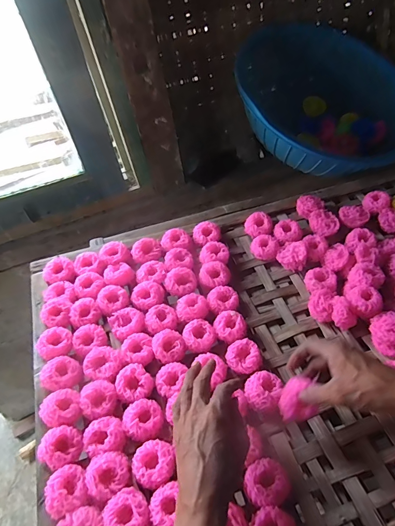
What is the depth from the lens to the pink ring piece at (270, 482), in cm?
43.5
